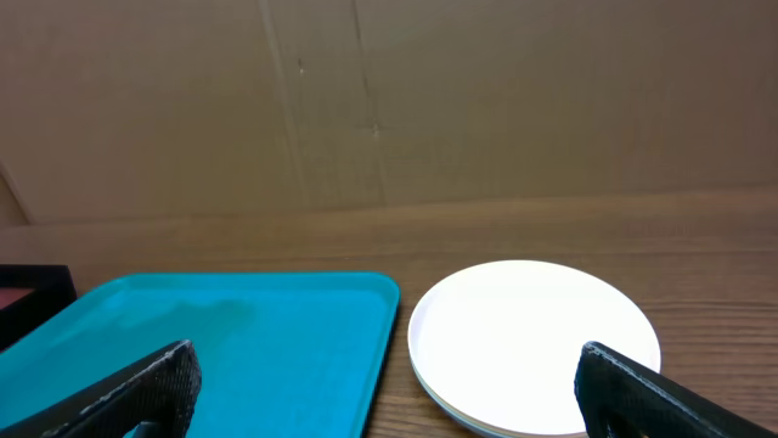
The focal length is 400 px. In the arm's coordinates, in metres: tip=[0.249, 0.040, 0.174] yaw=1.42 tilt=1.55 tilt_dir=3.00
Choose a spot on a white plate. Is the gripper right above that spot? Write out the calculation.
White plate: at (506, 320)
Where the gripper would land: below the picture
Error right in the picture ≈ 0.081 m
Error up in the picture ≈ 0.208 m
Picture right, in the arm's axes = (cos(yaw), sin(yaw)) = (cos(1.42), sin(1.42)) = (0.150, 0.989)
Picture up, in the arm's axes = (-sin(yaw), cos(yaw)) = (-0.989, 0.150)
Move = error right × picture right + error up × picture up = 0.081 × (0.150, 0.989) + 0.208 × (-0.989, 0.150) = (-0.194, 0.111) m
New position = tip + move = (0.249, 0.040) + (-0.194, 0.111) = (0.055, 0.151) m
Distance to move = √((-0.194)² + 0.111²) = 0.224 m
Lined up (within 0.02 m)? 0.224 ≥ 0.02, so no
